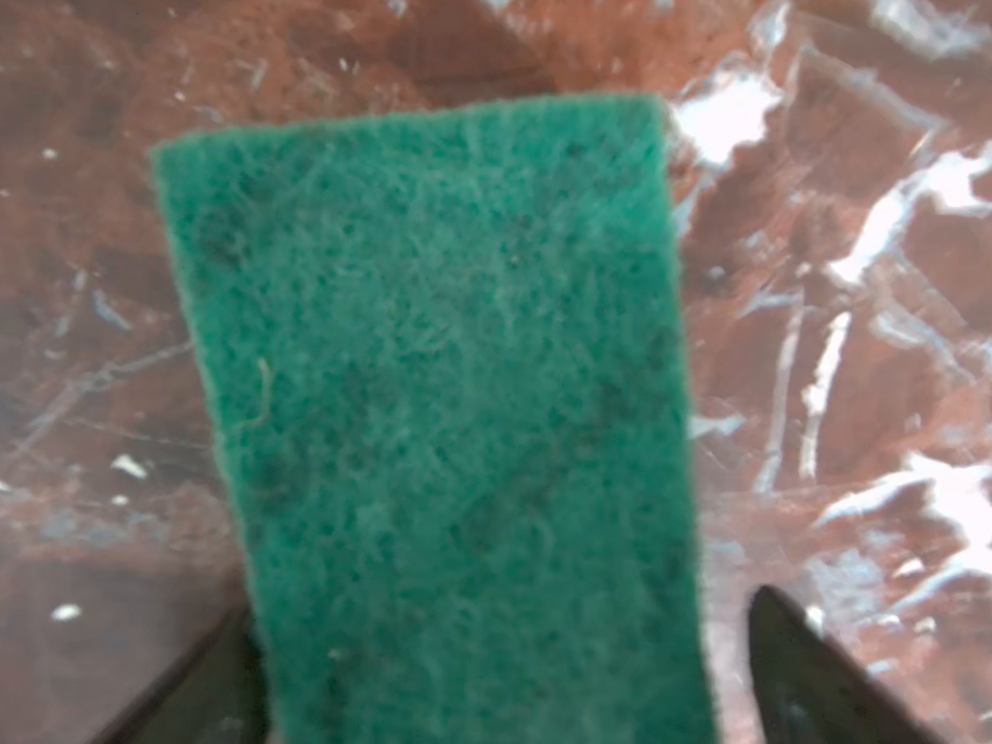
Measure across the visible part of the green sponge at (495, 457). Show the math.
Physical size ≈ 6.6 cm
Opposite edges: (227, 483), (685, 440)
Size in the image = √((685 - 227)² + (483 - 440)²) = 460 px
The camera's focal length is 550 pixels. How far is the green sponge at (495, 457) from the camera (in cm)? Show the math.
Depth = focal length × physical size / size in the image = 550 × 6.6 / 460 = 7.9 cm
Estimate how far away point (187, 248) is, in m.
0.07
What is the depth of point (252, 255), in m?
0.07
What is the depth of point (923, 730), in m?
0.06
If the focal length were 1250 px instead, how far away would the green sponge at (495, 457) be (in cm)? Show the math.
Depth = focal length × physical size / size in the image = 1250 × 6.6 / 460 = 17.9 cm
